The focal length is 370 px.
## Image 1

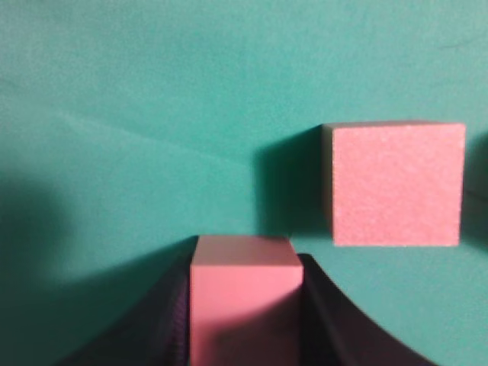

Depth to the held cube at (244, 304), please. approx. 4.0 inches
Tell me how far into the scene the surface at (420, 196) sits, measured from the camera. approx. 3.8 inches
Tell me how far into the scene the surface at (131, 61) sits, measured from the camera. approx. 5.1 inches
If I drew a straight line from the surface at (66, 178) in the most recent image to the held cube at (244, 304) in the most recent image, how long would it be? approx. 3.3 inches
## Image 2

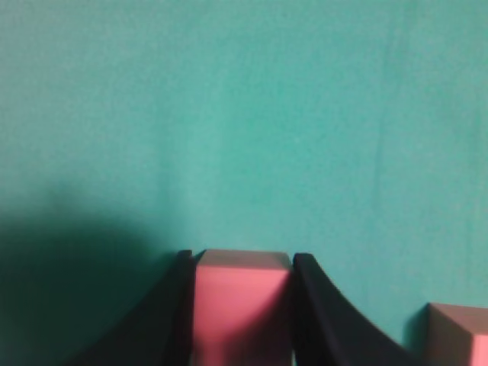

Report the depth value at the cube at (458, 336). approx. 4.7 inches
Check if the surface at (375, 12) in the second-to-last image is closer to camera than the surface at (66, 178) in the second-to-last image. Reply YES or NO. YES
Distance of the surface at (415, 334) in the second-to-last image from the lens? approx. 5.3 inches
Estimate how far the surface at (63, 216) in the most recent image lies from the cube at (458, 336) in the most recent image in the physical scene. approx. 5.6 inches
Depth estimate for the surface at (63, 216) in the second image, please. approx. 5.5 inches
